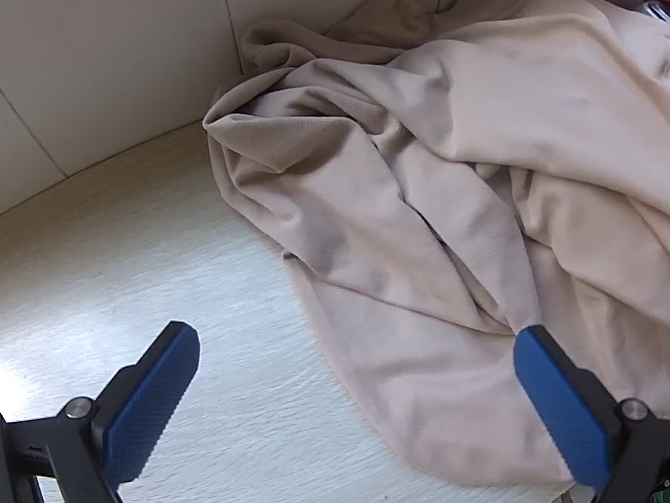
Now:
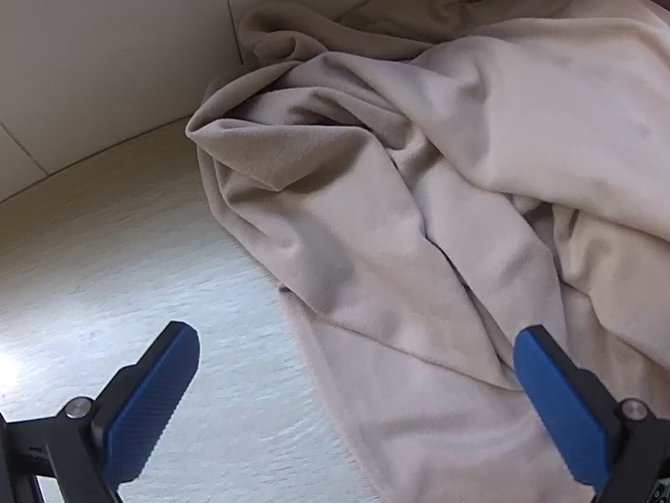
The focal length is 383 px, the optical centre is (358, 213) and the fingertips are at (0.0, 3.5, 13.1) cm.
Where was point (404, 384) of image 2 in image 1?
[393, 332]
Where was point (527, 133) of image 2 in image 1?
[482, 113]
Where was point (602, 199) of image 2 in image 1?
[547, 158]
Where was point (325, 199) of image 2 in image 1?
[319, 178]
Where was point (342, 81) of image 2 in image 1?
[329, 81]
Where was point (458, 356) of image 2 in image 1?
[438, 303]
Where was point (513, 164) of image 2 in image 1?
[471, 138]
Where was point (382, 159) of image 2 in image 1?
[364, 143]
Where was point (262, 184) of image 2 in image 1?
[266, 167]
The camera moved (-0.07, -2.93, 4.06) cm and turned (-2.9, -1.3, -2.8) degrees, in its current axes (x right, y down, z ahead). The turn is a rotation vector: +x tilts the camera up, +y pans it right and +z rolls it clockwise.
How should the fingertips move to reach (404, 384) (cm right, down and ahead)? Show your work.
Match in image 1: (393, 332)
Lens distortion: too large to triangulate
Estimated depth ≈ 19.1 cm
Right of the camera ≈ 2.5 cm
Down from the camera ≈ 9.2 cm
Offset = (right, down, depth) - fingertips = (2.5, 9.2, 19.1) - (0.0, 3.5, 13.1) = (2.5, 5.7, 6.0) cm
Would the fingertips close on that exact spot? no
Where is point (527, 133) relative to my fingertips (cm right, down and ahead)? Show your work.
Match in image 1: (482, 113)
Lens distortion: significant, but it mostly cancels in the depth
Corrected for the turn = (482, 113) rotated by (2.9, 1.3, 2.8) degrees = (499, 98)
Shift in y = 98 - 133 = -35 px
Pixels from centre = 98 - 213 = -115 px
Depth = (focal length × move down - pixels from centre × move ahead) / shift = (383 × (-2.93) - (-115) × 4.06) / (-35) = (-1122.19 - (-466.9)) / (-35) = -655.29 / (-35) = 18.7 cm
Right of the camera ≈ 9.0 cm
Down from the camera ≈ -4.2 cm
Offset = (right, down, depth) - fingertips = (9.0, -4.2, 18.7) - (0.0, 3.5, 13.1) = (9.0, -7.7, 5.6) cm
Would the fingertips close on that exact spot? no
